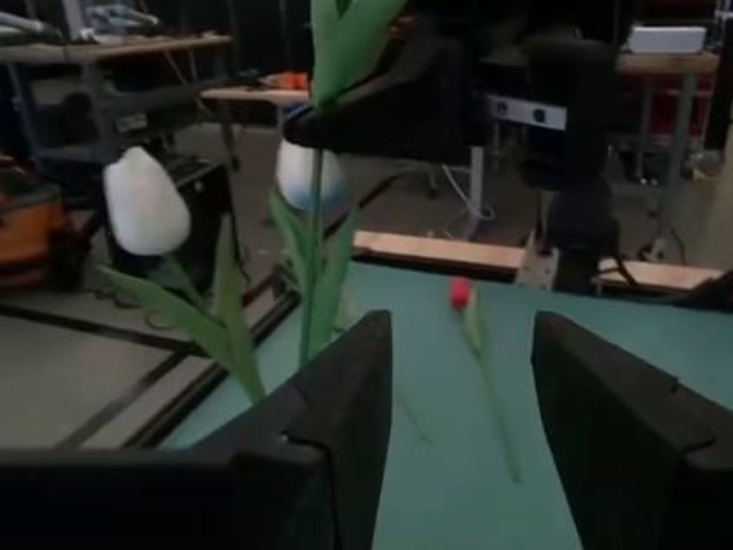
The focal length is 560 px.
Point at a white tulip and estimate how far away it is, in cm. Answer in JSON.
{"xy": [147, 210], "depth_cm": 25.5}
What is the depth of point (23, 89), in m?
3.293
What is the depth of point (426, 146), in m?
0.261
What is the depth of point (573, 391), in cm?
8.5
